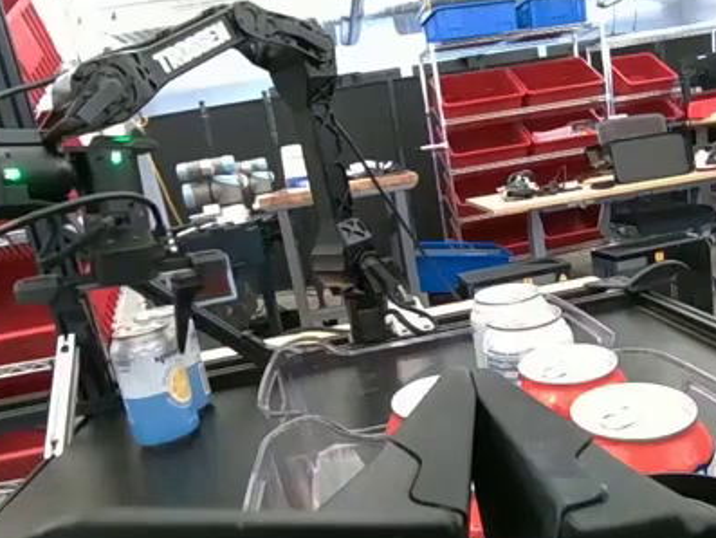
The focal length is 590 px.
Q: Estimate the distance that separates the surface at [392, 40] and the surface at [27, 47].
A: about 3.70m
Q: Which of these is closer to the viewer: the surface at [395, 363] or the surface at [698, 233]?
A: the surface at [395, 363]
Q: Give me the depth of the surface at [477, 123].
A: about 3.51m
